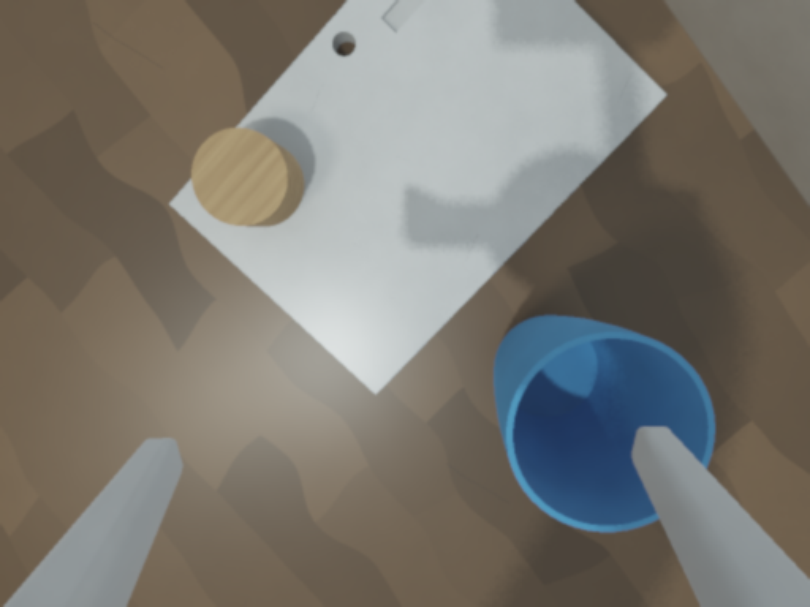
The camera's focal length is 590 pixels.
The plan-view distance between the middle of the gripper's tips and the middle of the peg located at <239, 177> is 10.3 cm.
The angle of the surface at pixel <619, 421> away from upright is 6°.
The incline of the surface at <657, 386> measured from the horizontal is 86°.
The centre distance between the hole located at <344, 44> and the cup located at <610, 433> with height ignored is 20.5 cm.
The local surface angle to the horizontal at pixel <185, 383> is 0°.
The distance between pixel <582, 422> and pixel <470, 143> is 16.0 cm.
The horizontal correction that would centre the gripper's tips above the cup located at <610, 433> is 8.4 cm.
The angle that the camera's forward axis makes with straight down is 7°.
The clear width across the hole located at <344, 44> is 1.2 cm.
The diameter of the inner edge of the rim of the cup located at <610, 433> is 7.4 cm.
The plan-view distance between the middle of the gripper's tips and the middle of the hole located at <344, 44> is 13.9 cm.
